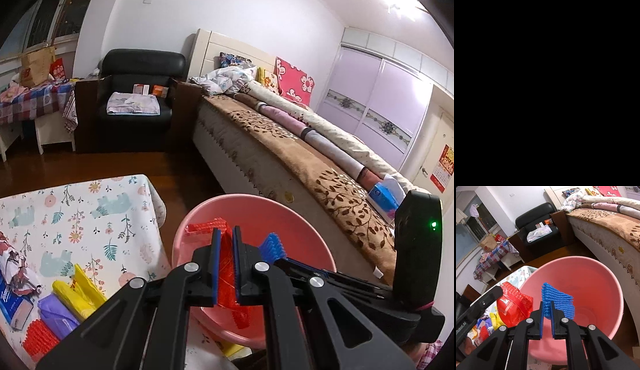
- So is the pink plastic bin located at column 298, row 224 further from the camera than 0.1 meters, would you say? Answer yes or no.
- Yes
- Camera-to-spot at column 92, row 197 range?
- 0.213 meters
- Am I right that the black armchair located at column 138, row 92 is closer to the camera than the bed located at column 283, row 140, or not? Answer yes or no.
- No
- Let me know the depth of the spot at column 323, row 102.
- 2.552 meters
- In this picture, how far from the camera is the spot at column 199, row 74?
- 1.508 meters
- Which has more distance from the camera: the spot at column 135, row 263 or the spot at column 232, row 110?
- The spot at column 232, row 110
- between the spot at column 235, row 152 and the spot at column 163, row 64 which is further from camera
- The spot at column 163, row 64
